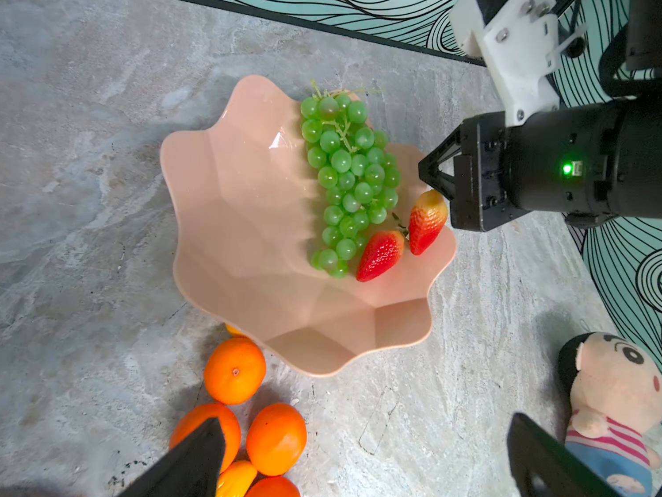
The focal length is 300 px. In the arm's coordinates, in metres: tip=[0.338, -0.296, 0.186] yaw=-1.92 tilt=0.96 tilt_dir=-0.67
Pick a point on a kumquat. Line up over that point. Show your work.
Kumquat: pixel (277, 440)
Going straight down, the gripper lands at: (280, 415)
Gap right in the image ≈ -0.002 m
Gap up in the image ≈ -0.015 m
Image right, in the arm's axes = (cos(yaw), sin(yaw)) = (cos(-1.92), sin(-1.92)) = (-0.342, -0.940)
Image up, in the arm's axes = (-sin(yaw), cos(yaw)) = (0.940, -0.342)
Move = gap right * image right + gap up * image up = -0.002 * (-0.342, -0.940) + (-0.015) * (0.940, -0.342) = (-0.013, 0.007) m
Goal = tip + move = (0.338, -0.296) + (-0.013, 0.007) = (0.325, -0.289) m
Distance to move = sqrt((-0.013)^2 + 0.007^2) = 0.015 m
Already lined up (within 0.02 m)? 0.015 < 0.02, so yes
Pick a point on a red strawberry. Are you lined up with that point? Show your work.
Red strawberry: pixel (380, 254)
Going straight down, the gripper lands at: (280, 415)
Gap right in the image ≈ 0.073 m
Gap up in the image ≈ 0.123 m
Image right, in the arm's axes = (cos(yaw), sin(yaw)) = (cos(-1.92), sin(-1.92)) = (-0.342, -0.940)
Image up, in the arm's axes = (-sin(yaw), cos(yaw)) = (0.940, -0.342)
Move = gap right * image right + gap up * image up = 0.073 * (-0.342, -0.940) + 0.123 * (0.940, -0.342) = (0.091, -0.111) m
Goal = tip + move = (0.338, -0.296) + (0.091, -0.111) = (0.429, -0.407) m
Distance to move = sqrt(0.091^2 + (-0.111)^2) = 0.144 m
Lined up (within 0.02 m)? 0.144 >= 0.02, so no
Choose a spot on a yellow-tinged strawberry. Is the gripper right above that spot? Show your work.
Yellow-tinged strawberry: pixel (427, 220)
Going straight down, the gripper lands at: (280, 415)
Gap right in the image ≈ 0.102 m
Gap up in the image ≈ 0.146 m
Image right, in the arm's axes = (cos(yaw), sin(yaw)) = (cos(-1.92), sin(-1.92)) = (-0.342, -0.940)
Image up, in the arm's axes = (-sin(yaw), cos(yaw)) = (0.940, -0.342)
Move = gap right * image right + gap up * image up = 0.102 * (-0.342, -0.940) + 0.146 * (0.940, -0.342) = (0.102, -0.146) m
Goal = tip + move = (0.338, -0.296) + (0.102, -0.146) = (0.440, -0.442) m
Distance to move = sqrt(0.102^2 + (-0.146)^2) = 0.178 m
Lined up (within 0.02 m)? 0.178 >= 0.02, so no
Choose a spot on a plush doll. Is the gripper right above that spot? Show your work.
Plush doll: pixel (615, 399)
Going straight down, the gripper lands at: (280, 415)
Gap right in the image ≈ 0.353 m
Gap up in the image ≈ 0.006 m
Image right, in the arm's axes = (cos(yaw), sin(yaw)) = (cos(-1.92), sin(-1.92)) = (-0.342, -0.940)
Image up, in the arm's axes = (-sin(yaw), cos(yaw)) = (0.940, -0.342)
Move = gap right * image right + gap up * image up = 0.353 * (-0.342, -0.940) + 0.006 * (0.940, -0.342) = (-0.115, -0.334) m
Goal = tip + move = (0.338, -0.296) + (-0.115, -0.334) = (0.223, -0.630) m
Distance to move = sqrt((-0.115)^2 + (-0.334)^2) = 0.353 m
Lined up (within 0.02 m)? 0.353 >= 0.02, so no
